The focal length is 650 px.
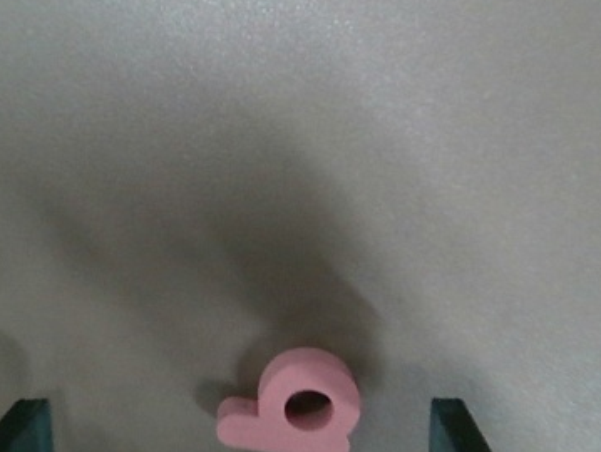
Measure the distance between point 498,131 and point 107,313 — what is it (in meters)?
0.10

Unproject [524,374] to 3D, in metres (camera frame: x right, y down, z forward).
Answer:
(0.058, 0.038, 0.174)

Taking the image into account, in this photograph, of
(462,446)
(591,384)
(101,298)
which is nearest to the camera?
(462,446)

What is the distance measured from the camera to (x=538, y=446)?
0.18 meters

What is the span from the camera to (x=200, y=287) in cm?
15.8

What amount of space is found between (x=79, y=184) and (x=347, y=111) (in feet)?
0.21

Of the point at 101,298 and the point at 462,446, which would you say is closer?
the point at 462,446

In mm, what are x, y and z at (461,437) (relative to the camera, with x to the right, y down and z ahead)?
(32, 42, 134)

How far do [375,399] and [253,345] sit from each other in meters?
0.04

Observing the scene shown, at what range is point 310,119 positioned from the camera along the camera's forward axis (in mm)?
151

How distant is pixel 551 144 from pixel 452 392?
2.67 inches

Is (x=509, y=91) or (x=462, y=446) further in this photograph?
(x=509, y=91)

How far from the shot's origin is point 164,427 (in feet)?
0.54

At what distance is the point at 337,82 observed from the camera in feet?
0.49

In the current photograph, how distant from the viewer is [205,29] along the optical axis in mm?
143

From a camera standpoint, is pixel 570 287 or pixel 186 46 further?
pixel 570 287

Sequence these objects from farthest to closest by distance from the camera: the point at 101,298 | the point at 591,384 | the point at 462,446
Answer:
the point at 591,384
the point at 101,298
the point at 462,446

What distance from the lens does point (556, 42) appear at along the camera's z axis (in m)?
0.15

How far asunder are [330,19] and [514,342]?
0.310 ft

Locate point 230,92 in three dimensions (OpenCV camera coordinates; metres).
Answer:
(-0.016, -0.031, 0.147)

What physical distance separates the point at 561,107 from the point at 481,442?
8.1 centimetres

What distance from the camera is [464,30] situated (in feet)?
0.49

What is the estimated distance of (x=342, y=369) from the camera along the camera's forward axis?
0.534 feet
